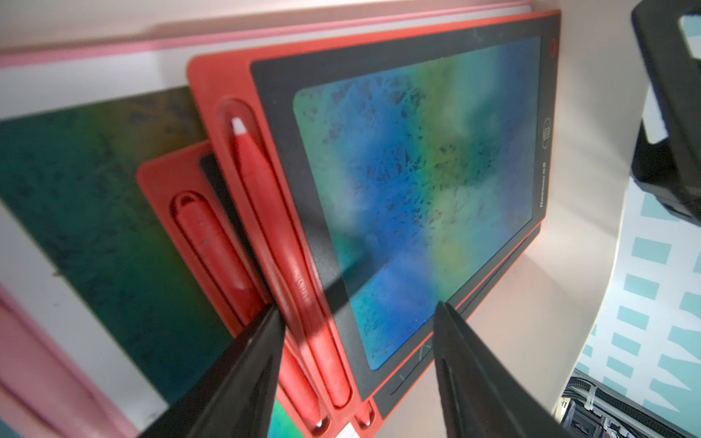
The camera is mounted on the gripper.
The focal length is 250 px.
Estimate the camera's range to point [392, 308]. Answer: 12.6 centimetres
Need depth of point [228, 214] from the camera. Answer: 8.4 centimetres
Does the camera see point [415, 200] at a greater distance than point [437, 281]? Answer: No
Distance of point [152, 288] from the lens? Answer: 8.0 centimetres
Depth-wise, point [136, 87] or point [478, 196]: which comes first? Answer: Point [136, 87]
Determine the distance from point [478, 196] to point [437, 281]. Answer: 5.4 centimetres
